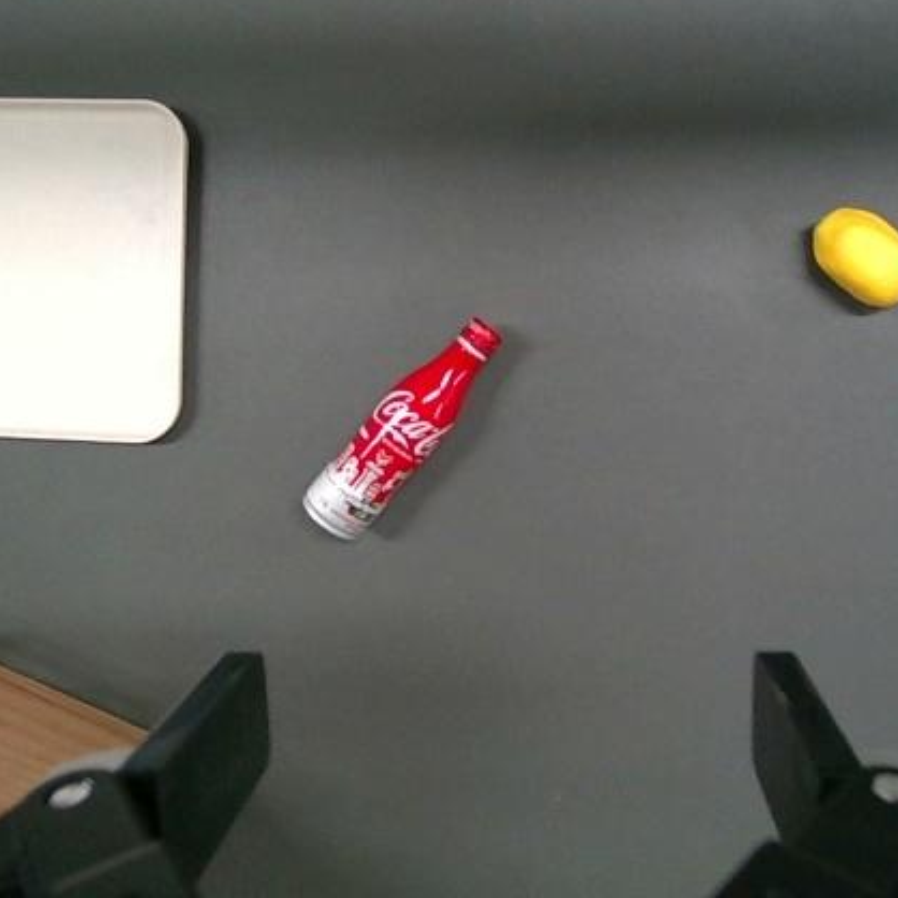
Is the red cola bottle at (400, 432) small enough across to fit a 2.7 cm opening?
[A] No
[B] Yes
[A] No
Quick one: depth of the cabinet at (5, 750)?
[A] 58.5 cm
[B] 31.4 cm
[A] 58.5 cm
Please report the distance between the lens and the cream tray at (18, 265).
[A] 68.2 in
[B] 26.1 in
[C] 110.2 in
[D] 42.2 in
[B] 26.1 in
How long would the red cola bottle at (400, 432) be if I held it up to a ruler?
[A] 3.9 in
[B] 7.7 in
[B] 7.7 in
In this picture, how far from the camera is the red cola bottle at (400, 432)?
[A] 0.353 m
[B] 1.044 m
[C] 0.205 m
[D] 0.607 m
[D] 0.607 m
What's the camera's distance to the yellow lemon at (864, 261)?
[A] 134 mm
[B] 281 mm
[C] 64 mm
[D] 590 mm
[D] 590 mm
